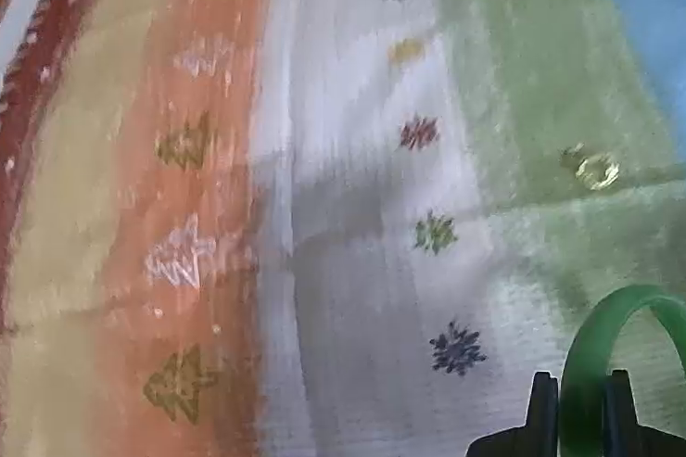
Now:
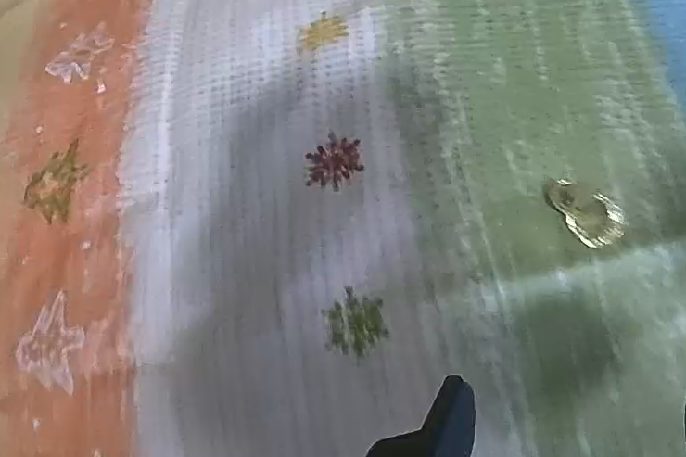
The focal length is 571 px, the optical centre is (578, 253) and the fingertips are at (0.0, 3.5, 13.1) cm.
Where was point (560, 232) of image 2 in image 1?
[575, 179]
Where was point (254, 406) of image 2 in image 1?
[357, 288]
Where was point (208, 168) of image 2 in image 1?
[322, 134]
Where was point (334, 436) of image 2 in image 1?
[419, 309]
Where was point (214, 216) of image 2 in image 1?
[327, 165]
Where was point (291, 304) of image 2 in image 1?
[388, 220]
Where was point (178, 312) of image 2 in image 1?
[297, 227]
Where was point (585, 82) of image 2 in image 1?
[591, 87]
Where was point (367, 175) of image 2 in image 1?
[442, 142]
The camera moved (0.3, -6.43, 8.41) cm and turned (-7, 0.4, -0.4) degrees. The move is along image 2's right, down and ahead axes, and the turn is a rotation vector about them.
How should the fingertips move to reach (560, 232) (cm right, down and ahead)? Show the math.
Match in image 1: (575, 179)
Lens distortion: small
Corrected for the turn = (575, 179) rotated by (7, -0.4, 0.4) degrees = (572, 107)
Shift in y = 107 - 232 = -125 px
Pixels from centre = 107 - 253 = -146 px
Depth = (focal length * move down - pixels from centre * move ahead) / shift = (571 * (-6.43) - (-146) * 8.41) / (-125) = (-3671.53 - (-1227.86)) / (-125) = -2443.67 / (-125) = 19.5 cm
Right of the camera = (x - centre x) * depth / focal length = (560 - 578) * 19.5 / 571 = -0.6 cm
Down from the camera = (y - centre y) * depth / focal length = (232 - 253) * 19.5 / 571 = -0.7 cm
Offset = (right, down, depth) - fingertips = (-0.6, -0.7, 19.5) - (0.0, 3.5, 13.1) = (-0.6, -4.2, 6.4) cm
Would closing now pinch that exact spot? no
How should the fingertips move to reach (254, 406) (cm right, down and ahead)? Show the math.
Match in image 1: (357, 288)
Lens distortion: too large to triangulate
Depth by eye: about 15.7 cm
Right of the camera: about -10.4 cm
Down from the camera: about 4.9 cm
Offset = (right, down, depth) - fingertips = (-10.4, 4.9, 15.7) - (0.0, 3.5, 13.1) = (-10.4, 1.4, 2.6) cm
Would closing now pinch that exact spot? no
